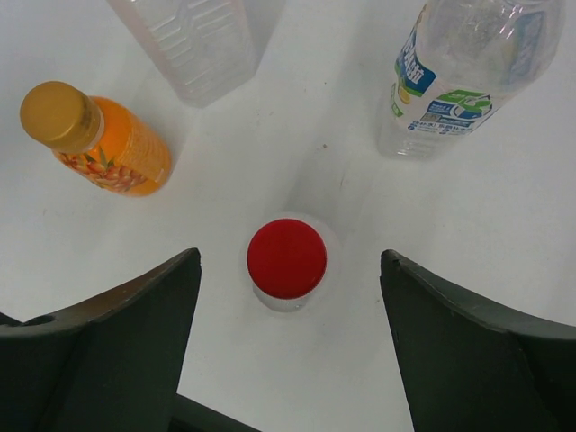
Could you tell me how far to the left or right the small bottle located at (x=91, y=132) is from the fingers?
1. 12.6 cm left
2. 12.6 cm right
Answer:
1
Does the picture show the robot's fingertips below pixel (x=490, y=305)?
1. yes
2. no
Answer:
2
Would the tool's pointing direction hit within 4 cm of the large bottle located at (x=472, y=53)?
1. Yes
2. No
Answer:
2
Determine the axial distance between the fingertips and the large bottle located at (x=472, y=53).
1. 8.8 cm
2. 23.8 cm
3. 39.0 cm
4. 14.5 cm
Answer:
1
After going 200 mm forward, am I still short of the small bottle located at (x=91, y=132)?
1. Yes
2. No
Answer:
2
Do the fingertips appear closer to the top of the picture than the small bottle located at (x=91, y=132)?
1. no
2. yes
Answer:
1
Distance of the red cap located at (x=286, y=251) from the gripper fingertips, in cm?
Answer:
1.2 cm
